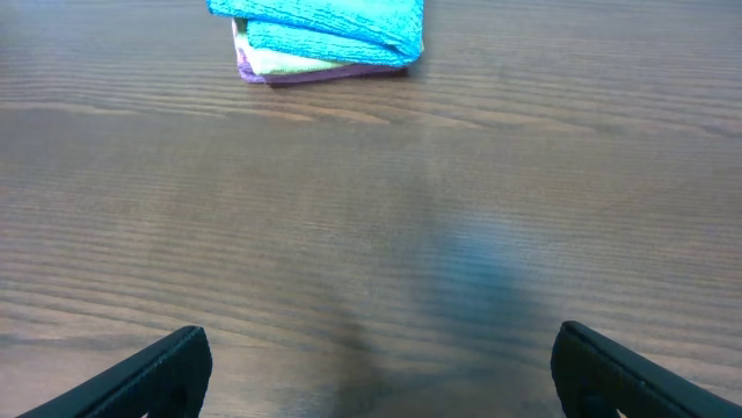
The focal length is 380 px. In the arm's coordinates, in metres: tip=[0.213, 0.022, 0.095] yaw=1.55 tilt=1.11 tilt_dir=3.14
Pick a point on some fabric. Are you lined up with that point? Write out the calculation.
Fabric: at (346, 30)
Where the gripper would land, going straight down: (375, 413)
Error right in the image ≈ -0.022 m
Error up in the image ≈ 0.244 m
Image right, in the arm's axes = (cos(yaw), sin(yaw)) = (cos(1.55), sin(1.55)) = (0.021, 1.000)
Image up, in the arm's axes = (-sin(yaw), cos(yaw)) = (-1.000, 0.021)
Move = error right * image right + error up * image up = -0.022 * (0.021, 1.000) + 0.244 * (-1.000, 0.021) = (-0.244, -0.017) m
Target = tip + move = (0.213, 0.022) + (-0.244, -0.017) = (-0.031, 0.005) m
Distance to move = sqrt((-0.244)^2 + (-0.017)^2) = 0.245 m
Lined up (within 0.02 m)? 0.245 >= 0.02, so no
